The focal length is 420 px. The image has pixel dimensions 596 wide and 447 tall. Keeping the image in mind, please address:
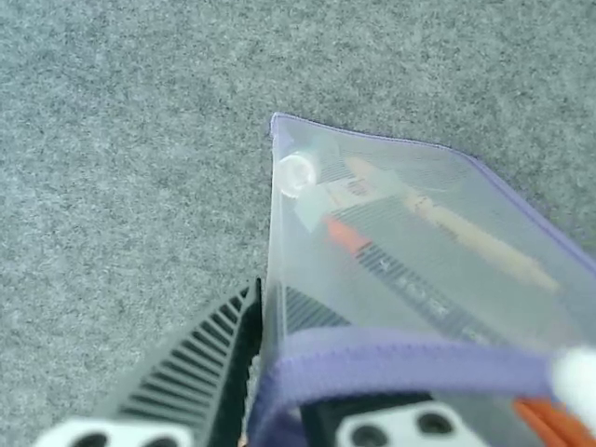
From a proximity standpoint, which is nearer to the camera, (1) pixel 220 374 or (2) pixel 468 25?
(1) pixel 220 374

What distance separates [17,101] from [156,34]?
0.317ft

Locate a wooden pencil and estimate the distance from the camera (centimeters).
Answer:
(475,240), 25.3 centimeters

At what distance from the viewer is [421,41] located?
0.282 meters

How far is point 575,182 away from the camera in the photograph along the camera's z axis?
0.282 metres

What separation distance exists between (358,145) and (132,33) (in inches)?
6.32

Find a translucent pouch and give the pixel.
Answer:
(410, 251)

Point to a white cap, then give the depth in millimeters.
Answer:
(295,172), 256 millimeters

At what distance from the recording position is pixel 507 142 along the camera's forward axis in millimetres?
281

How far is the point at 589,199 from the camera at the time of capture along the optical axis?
0.924 feet

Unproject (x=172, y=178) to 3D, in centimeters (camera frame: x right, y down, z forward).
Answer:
(-7.8, -2.9, 26.6)

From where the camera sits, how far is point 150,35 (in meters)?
0.271

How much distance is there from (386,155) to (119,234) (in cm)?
17.2

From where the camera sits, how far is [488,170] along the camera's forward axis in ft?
0.909

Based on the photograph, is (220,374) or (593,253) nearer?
(220,374)

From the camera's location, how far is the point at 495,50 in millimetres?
285

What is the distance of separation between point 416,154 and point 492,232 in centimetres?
6.6

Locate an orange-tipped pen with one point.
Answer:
(350,235)

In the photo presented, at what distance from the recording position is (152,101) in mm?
268

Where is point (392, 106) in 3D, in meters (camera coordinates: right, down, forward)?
(0.063, -0.077, 0.278)

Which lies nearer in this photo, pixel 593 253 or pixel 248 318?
pixel 248 318
